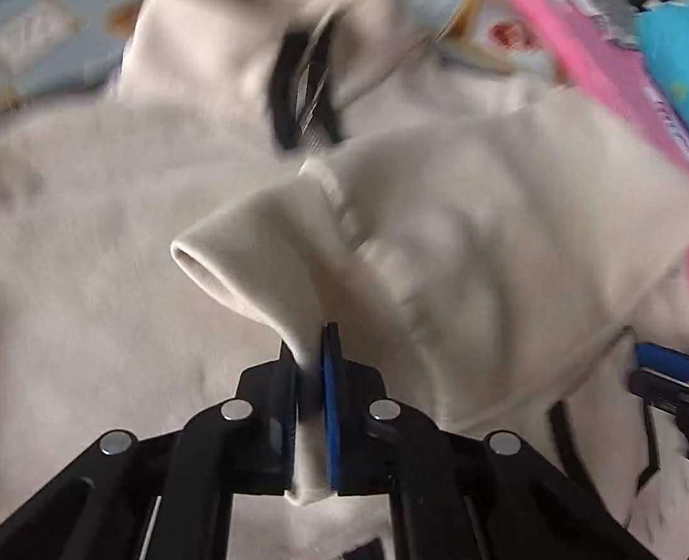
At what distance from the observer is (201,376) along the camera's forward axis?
0.13 m

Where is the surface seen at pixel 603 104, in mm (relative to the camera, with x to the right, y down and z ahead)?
(302, -187, 337)

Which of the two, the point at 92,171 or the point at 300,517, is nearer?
the point at 300,517

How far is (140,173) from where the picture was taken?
0.504ft

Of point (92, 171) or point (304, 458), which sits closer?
point (304, 458)

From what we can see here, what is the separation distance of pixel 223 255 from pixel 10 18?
0.951 feet

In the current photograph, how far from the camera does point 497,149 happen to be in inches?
8.24

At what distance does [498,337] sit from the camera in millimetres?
168

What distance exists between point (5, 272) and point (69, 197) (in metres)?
0.04

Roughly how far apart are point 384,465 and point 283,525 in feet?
0.25

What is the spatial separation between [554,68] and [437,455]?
0.39m

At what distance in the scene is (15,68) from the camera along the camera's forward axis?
153 mm

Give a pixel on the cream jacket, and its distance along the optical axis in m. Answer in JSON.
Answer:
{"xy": [55, 281], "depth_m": 0.123}

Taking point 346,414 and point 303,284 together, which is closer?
point 346,414

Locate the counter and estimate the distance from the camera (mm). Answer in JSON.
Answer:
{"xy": [11, 28], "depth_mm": 159}

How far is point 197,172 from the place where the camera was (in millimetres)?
164

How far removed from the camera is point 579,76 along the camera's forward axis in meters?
0.35

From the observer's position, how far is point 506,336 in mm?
173

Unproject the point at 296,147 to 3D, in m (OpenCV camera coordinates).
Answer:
(-0.024, -0.066, 0.187)
